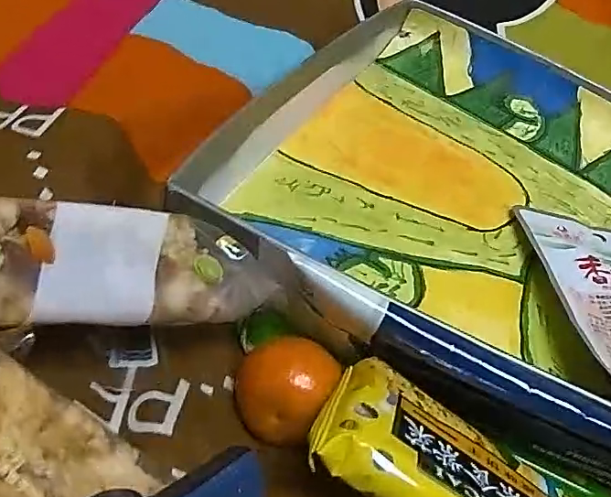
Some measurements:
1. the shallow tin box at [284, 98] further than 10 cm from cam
Yes
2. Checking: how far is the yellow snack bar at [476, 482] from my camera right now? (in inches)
Around 6.3 in
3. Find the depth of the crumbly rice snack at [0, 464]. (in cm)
Around 12.7 cm
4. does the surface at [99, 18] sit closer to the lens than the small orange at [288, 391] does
No
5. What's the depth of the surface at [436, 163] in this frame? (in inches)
Around 12.8 in
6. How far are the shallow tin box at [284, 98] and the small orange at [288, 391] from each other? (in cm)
Around 14.9 cm
